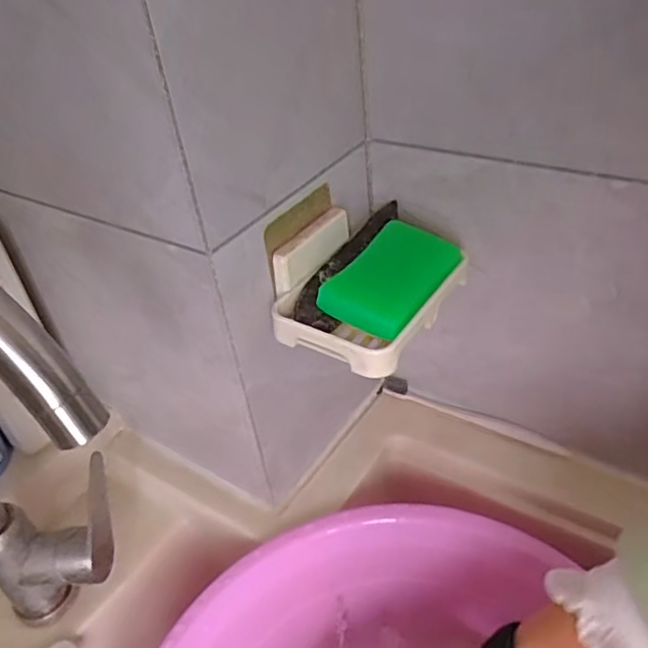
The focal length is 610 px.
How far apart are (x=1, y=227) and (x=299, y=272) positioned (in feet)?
0.830

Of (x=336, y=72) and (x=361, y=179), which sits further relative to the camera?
(x=361, y=179)

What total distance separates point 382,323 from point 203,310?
0.113m

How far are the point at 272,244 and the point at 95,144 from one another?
0.120 m

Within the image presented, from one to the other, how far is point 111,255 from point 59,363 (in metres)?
0.195

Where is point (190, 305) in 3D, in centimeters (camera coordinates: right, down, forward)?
(-8.6, -1.2, 39.4)

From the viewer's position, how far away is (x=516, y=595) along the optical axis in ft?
1.509

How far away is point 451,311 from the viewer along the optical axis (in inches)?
19.88

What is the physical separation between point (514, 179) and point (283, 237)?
0.521ft

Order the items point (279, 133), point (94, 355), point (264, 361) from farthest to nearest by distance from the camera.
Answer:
point (94, 355), point (264, 361), point (279, 133)

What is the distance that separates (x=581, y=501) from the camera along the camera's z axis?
47.9 centimetres

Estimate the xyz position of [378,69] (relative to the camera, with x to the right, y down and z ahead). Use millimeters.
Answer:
(37, -173, 417)

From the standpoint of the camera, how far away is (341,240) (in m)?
0.444

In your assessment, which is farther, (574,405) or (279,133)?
(574,405)

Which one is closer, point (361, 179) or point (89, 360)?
point (361, 179)

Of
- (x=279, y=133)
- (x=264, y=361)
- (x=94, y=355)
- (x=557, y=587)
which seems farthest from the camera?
(x=94, y=355)

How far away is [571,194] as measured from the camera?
1.289ft

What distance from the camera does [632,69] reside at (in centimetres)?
32.6

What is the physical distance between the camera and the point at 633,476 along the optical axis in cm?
48.8

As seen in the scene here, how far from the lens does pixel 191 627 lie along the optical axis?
43.5 cm

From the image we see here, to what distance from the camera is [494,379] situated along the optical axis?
51.6 centimetres

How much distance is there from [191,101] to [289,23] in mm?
83

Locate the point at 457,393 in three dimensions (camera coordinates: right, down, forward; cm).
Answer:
(12.3, 6.4, 56.1)
